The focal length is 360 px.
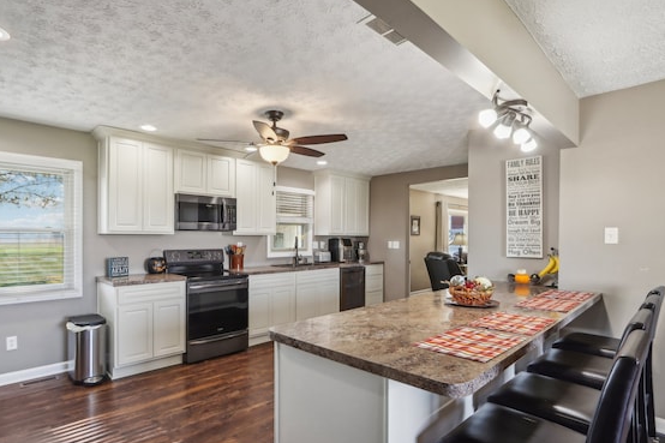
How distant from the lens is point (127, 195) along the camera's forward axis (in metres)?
3.52

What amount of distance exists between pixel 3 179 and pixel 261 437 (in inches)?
125

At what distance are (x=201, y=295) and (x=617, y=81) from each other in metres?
3.82

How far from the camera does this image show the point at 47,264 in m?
3.32

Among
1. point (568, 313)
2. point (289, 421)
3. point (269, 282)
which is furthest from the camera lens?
point (269, 282)

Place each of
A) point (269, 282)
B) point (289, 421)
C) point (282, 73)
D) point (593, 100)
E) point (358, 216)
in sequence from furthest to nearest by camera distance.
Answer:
point (358, 216), point (269, 282), point (593, 100), point (282, 73), point (289, 421)

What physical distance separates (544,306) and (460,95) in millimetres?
1580

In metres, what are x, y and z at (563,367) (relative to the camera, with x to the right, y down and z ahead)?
(1.17, 0.75, 1.89)

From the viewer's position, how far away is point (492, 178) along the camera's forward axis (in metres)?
3.44

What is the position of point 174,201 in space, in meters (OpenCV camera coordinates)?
(-1.73, -0.22, 3.90)

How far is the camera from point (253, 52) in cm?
209

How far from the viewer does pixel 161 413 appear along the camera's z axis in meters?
2.58

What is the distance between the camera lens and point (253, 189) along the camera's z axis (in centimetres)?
464

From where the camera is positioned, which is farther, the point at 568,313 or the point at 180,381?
the point at 180,381

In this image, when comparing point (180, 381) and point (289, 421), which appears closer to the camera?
point (289, 421)

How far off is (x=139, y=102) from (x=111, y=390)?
240 cm

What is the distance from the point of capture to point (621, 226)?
104 inches

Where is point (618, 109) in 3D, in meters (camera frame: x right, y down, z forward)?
(1.99, -0.78, 2.67)

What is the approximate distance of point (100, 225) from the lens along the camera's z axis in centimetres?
354

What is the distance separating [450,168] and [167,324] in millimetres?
4193

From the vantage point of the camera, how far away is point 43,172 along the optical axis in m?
3.31

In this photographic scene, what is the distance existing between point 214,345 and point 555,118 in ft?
11.7
